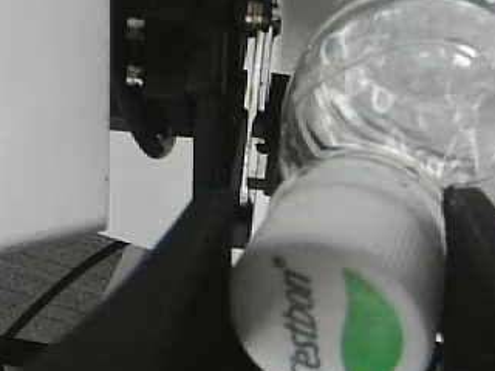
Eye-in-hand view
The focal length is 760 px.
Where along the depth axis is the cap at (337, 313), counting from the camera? 108 millimeters
